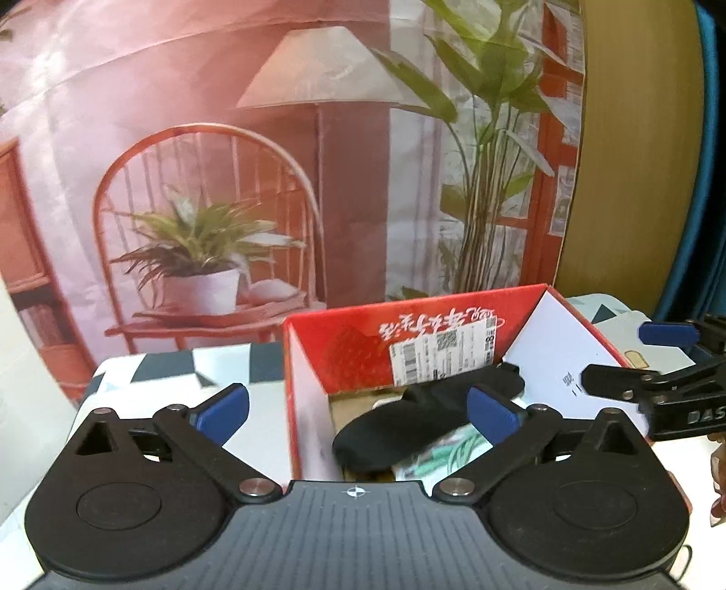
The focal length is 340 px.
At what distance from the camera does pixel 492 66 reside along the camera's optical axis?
407 millimetres

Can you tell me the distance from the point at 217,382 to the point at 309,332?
18.4 centimetres

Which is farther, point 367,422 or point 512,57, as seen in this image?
point 512,57

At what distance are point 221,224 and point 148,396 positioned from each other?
286mm

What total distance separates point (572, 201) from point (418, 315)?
1.487 ft

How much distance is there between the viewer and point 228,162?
1.462 feet

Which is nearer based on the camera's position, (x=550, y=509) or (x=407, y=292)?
(x=550, y=509)

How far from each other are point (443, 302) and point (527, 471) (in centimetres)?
27.4

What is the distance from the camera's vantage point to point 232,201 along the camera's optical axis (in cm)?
48.1

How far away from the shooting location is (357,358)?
1.131 feet

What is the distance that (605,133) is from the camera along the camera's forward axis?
0.435 metres

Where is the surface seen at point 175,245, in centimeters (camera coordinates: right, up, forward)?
(-30.5, 9.8, 49.9)

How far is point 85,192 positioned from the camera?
406mm

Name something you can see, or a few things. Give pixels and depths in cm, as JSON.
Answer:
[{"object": "printed backdrop", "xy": [272, 181], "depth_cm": 47.6}, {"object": "mint-green patterned fabric", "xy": [435, 454], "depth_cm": 26.6}, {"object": "sock", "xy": [408, 427], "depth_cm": 29.0}, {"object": "red cardboard box", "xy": [354, 344], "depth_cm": 33.4}]

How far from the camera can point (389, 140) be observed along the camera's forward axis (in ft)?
1.529

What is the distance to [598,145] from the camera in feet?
1.484

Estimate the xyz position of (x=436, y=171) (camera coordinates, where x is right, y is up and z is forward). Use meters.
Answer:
(0.127, 0.213, 0.502)

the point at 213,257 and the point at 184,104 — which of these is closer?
the point at 184,104
